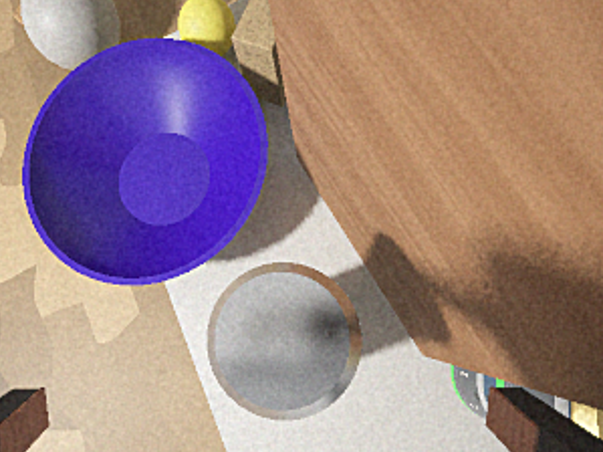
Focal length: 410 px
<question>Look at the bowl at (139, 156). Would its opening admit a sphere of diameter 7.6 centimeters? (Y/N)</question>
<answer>Y</answer>
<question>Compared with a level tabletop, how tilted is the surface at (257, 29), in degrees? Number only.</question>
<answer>0</answer>
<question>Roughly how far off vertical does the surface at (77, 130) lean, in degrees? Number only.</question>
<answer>48</answer>
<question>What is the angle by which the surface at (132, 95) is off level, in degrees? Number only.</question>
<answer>40</answer>
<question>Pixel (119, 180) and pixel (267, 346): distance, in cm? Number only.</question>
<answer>21.0</answer>
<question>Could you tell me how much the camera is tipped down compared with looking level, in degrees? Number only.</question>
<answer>76</answer>
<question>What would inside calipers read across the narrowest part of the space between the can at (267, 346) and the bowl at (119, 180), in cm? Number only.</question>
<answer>3.9</answer>
